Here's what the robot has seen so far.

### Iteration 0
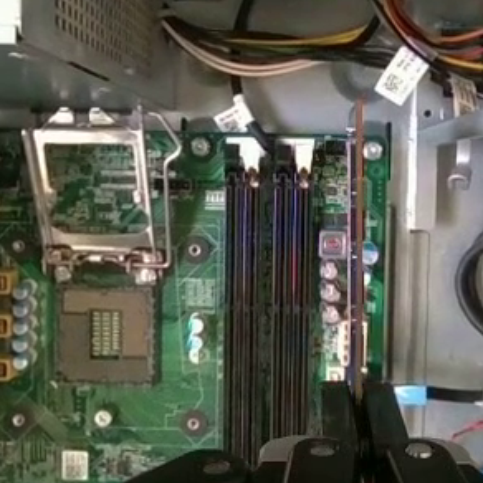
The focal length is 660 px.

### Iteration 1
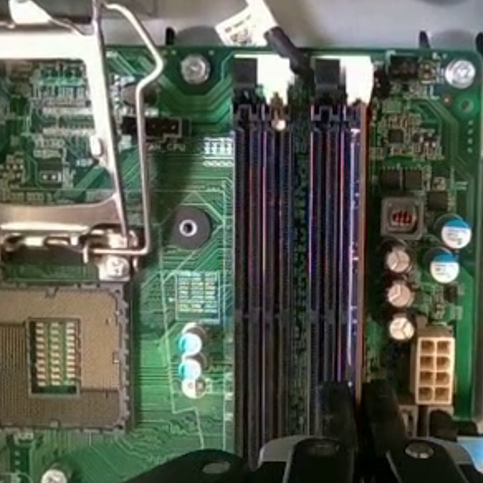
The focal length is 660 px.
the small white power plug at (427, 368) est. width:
0.4 inches
